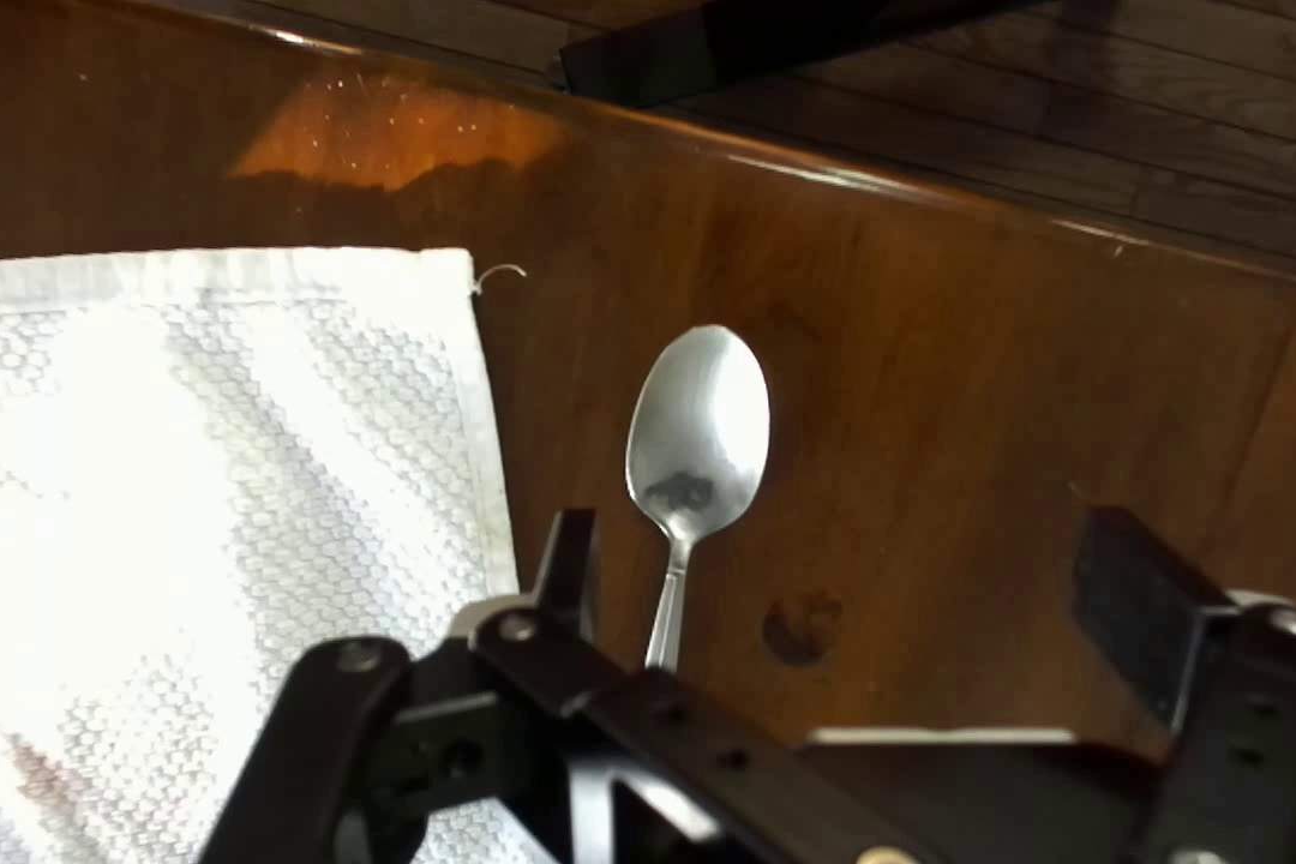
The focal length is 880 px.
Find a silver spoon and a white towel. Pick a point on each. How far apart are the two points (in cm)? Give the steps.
Silver spoon: at (699, 432), depth ≈ 21.4 cm
White towel: at (358, 480), depth ≈ 22.1 cm
Gap in the image plane ≈ 8.6 cm
Depth gap = 22.1 - 21.4 = 0.7 cm
Straight-line distance = √(gap in the image plane² + depth gap²) = √(8.6² + 0.7²) = 8.6 cm
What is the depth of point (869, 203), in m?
0.211
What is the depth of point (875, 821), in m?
0.074
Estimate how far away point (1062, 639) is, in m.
0.234
